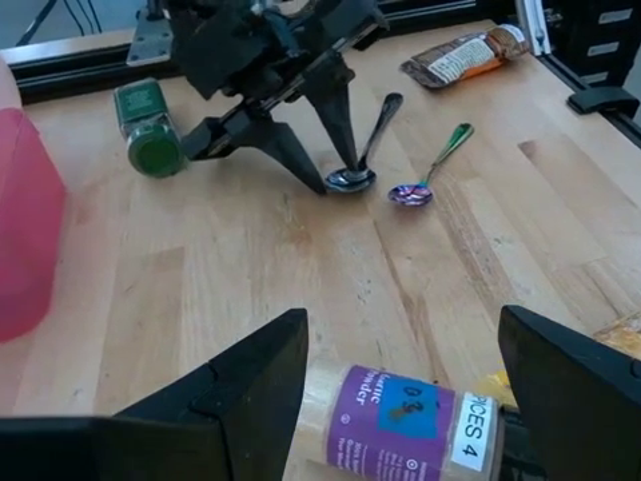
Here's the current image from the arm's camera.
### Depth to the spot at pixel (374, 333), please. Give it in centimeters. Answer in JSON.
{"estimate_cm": 25.6}

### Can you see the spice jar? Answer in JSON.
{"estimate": true}

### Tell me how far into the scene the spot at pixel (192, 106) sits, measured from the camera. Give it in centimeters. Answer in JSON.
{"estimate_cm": 46.9}

